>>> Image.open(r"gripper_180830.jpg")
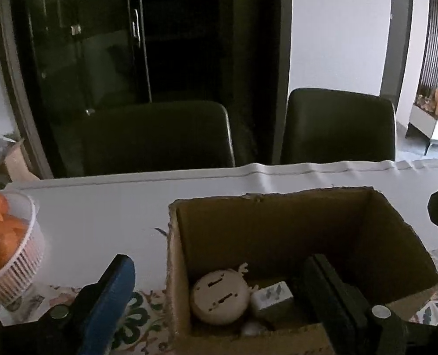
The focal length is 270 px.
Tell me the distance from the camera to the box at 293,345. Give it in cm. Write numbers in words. seventeen centimetres
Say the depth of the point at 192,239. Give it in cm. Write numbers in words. twenty-nine centimetres
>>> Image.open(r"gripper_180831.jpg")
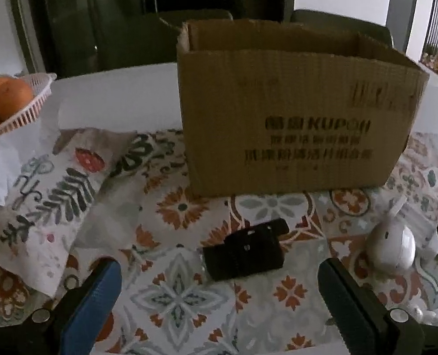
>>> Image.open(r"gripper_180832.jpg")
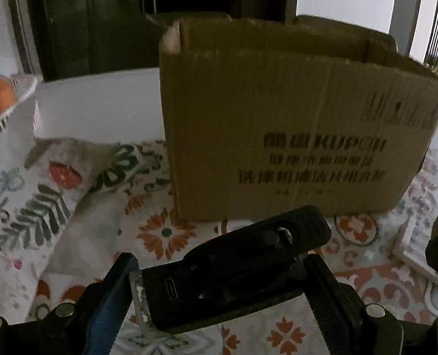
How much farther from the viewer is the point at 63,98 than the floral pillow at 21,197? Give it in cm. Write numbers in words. twenty-eight centimetres
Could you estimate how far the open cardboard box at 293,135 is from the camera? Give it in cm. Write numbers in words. eighteen centimetres
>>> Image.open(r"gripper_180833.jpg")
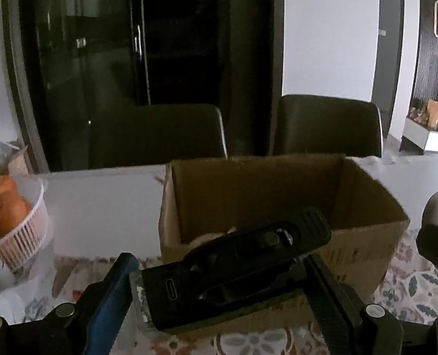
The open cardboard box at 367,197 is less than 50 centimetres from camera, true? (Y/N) Y
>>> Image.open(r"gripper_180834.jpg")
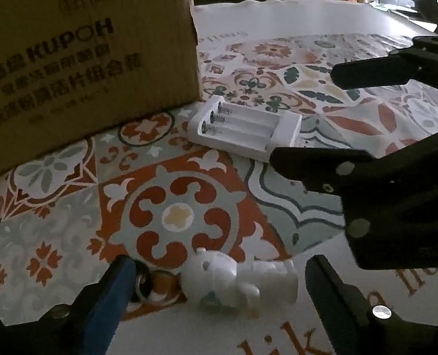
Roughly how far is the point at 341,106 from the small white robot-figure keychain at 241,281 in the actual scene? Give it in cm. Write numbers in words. nineteen centimetres
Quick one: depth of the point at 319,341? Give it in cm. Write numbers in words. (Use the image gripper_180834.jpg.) ten centimetres
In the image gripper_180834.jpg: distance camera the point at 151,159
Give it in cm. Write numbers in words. nineteen centimetres
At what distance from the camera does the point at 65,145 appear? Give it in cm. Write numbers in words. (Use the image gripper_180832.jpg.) twenty-four centimetres
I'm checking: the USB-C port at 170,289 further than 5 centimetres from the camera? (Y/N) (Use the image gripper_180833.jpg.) Y
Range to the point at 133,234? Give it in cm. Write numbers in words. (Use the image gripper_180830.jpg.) forty-three centimetres
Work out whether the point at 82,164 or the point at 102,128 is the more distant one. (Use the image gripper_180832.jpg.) the point at 102,128
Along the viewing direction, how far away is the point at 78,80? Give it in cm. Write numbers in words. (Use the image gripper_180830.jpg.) one hundred thirty centimetres
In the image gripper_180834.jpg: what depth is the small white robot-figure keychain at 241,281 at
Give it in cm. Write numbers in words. ten centimetres
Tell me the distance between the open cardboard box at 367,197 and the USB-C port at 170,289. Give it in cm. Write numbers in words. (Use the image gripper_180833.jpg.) twenty-seven centimetres
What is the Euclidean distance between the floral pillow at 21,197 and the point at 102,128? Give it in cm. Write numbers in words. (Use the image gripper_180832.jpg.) twenty centimetres
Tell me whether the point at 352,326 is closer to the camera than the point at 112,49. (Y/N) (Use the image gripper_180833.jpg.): Y
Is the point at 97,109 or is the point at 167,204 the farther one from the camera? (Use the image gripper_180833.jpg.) the point at 97,109
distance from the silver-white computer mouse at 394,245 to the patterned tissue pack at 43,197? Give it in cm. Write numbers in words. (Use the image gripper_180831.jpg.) thirty-two centimetres
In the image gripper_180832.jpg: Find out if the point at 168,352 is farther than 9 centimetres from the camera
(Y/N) Y
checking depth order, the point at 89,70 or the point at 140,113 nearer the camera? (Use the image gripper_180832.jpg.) the point at 140,113
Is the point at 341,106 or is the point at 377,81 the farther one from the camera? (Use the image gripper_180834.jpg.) the point at 341,106
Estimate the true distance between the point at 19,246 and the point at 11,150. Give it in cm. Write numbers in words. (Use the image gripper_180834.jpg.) nine centimetres
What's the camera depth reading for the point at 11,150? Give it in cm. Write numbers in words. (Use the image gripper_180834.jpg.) eighteen centimetres
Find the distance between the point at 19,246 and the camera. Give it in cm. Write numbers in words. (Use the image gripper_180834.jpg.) fourteen centimetres
